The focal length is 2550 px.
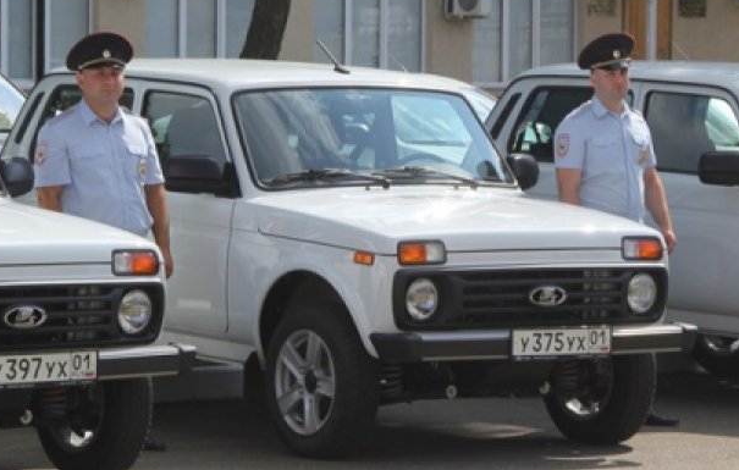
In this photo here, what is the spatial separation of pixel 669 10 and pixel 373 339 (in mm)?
26303

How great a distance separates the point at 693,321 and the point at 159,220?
353 cm

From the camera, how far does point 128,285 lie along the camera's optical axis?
1038 centimetres

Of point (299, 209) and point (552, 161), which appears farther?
point (552, 161)

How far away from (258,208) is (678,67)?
366cm

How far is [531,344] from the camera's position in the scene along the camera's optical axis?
37.2 ft

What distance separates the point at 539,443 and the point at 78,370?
9.96 ft

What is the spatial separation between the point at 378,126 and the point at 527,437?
5.63ft

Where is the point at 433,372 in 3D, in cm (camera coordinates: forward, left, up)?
(1147, -28, -62)

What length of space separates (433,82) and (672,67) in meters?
2.15

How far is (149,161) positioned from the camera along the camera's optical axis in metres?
11.9

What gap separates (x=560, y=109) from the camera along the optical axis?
14963 millimetres

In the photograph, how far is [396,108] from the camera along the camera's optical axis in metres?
12.9

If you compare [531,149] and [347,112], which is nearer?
[347,112]

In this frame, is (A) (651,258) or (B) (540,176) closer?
(A) (651,258)

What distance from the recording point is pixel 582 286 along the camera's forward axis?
1154 centimetres

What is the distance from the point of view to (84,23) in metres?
32.0

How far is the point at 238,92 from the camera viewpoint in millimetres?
12572

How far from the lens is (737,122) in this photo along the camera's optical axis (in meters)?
14.0

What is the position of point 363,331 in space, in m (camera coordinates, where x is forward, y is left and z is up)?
(11.24, 0.03, -0.42)

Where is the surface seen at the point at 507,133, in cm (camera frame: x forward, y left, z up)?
(1520, -82, 60)
